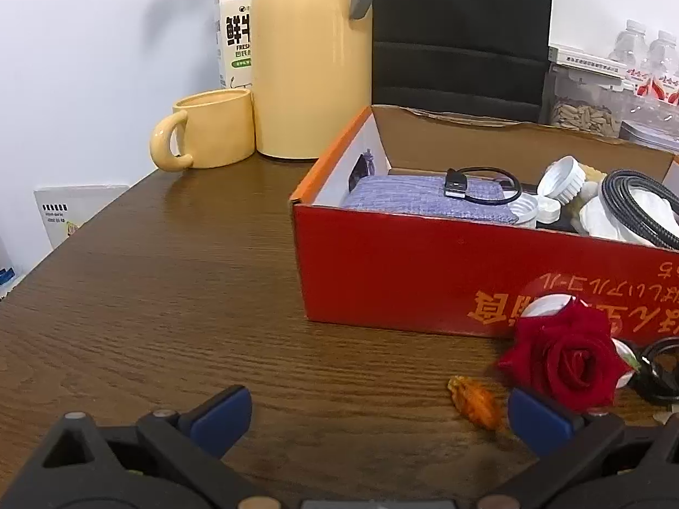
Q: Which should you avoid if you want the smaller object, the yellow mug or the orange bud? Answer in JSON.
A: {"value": "the yellow mug"}
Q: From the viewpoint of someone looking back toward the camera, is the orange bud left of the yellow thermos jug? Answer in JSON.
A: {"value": "yes"}
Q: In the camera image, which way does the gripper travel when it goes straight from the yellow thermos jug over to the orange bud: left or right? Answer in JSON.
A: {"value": "right"}
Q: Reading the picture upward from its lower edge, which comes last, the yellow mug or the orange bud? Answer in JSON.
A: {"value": "the yellow mug"}
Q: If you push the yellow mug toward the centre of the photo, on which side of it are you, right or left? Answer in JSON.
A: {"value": "left"}
